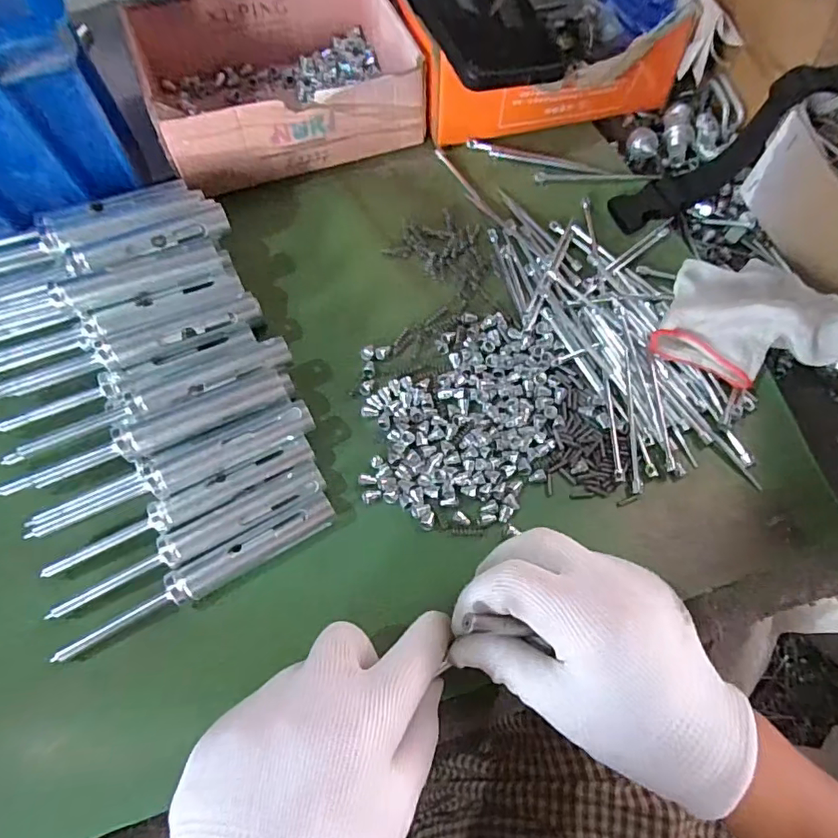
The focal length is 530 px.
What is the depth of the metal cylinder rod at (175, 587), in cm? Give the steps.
Edges: (51, 662), (330, 504)
Actual size ≈ 16.3 cm
Size in the image = √((330 − 51)² + (662 − 504)²) = 321 px
Distance from the camera = focal length × actual size / size in the image = 530 × 16.3 / 321 = 26.9 cm
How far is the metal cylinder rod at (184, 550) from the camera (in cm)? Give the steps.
Edges: (50, 617), (318, 471)
Actual size ≈ 15.9 cm
Size in the image = √((318 − 50)² + (617 − 471)²) = 305 px
Distance from the camera = focal length × actual size / size in the image = 530 × 15.9 / 305 = 27.6 cm
